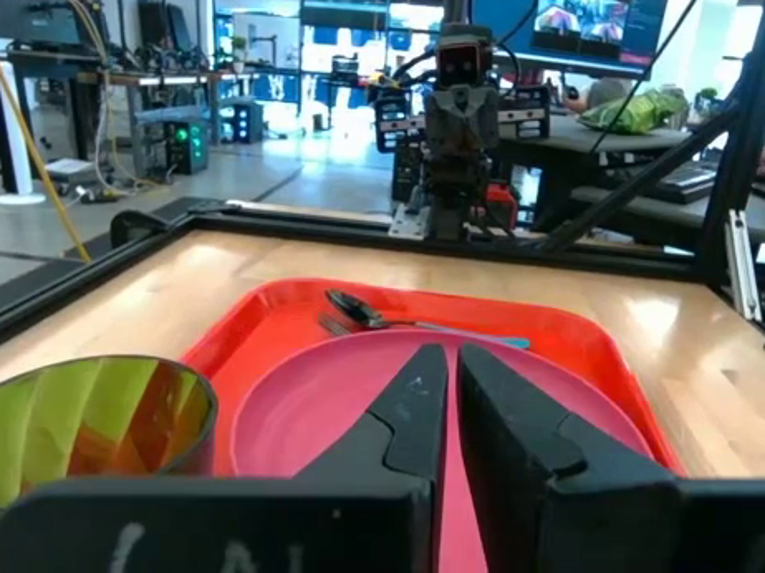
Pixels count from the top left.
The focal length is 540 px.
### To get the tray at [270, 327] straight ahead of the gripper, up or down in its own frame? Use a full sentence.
For pointing at the tray at [270, 327], the required vertical shift in the end effector's frame is down.

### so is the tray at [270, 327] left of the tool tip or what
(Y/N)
Y

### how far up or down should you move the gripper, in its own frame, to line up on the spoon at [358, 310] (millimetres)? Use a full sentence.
The up/down offset of the spoon at [358, 310] from the tool axis, in the gripper's own frame, is 155 mm down.

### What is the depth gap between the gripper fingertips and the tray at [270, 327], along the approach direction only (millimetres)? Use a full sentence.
The axial distance from the jaws to the tray at [270, 327] is 365 mm.

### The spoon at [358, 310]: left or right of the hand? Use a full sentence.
For alignment with the spoon at [358, 310], the direction of travel is left.

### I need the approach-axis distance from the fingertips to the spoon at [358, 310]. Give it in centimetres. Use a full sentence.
Only counting the approach direction, the spoon at [358, 310] is forward of the fingertip plane by 40 cm.

